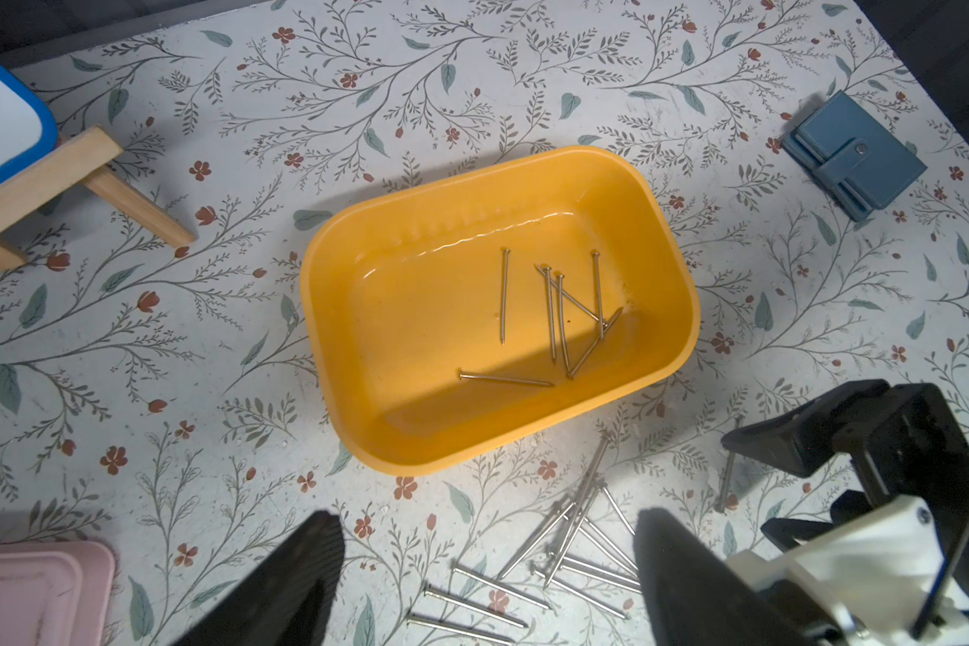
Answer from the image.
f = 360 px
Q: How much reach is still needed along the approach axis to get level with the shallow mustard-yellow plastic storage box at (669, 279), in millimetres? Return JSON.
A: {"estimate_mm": 174}
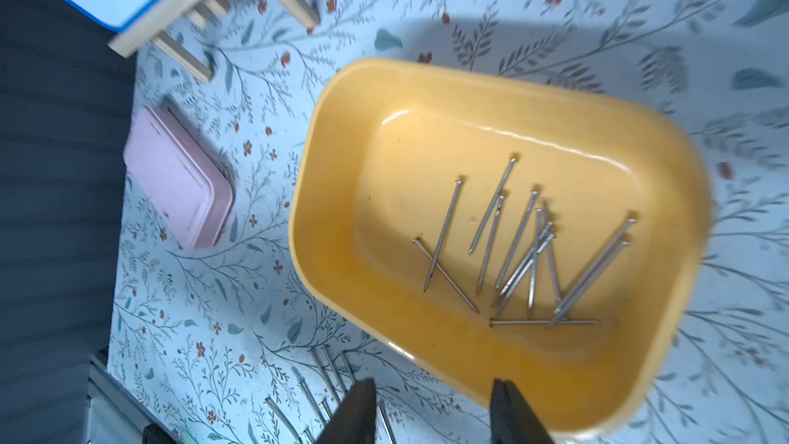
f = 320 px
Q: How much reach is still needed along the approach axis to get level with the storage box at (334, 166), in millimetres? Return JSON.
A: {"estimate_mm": 181}
